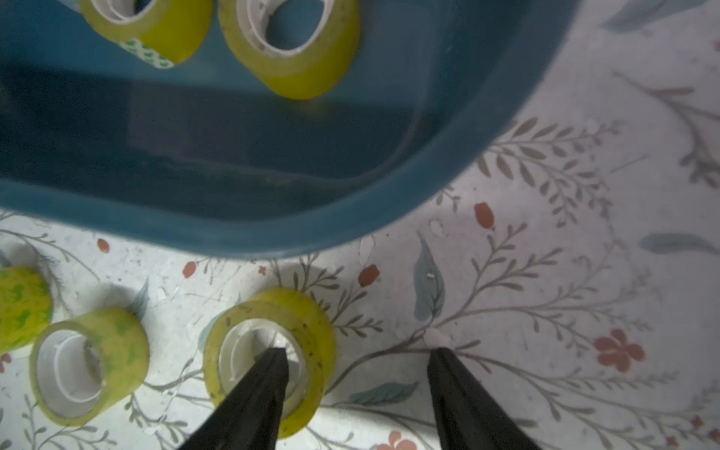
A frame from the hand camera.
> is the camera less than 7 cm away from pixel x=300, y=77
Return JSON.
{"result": false}
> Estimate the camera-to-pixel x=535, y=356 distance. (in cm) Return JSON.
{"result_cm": 9.3}
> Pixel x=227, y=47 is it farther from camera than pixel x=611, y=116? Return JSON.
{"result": true}
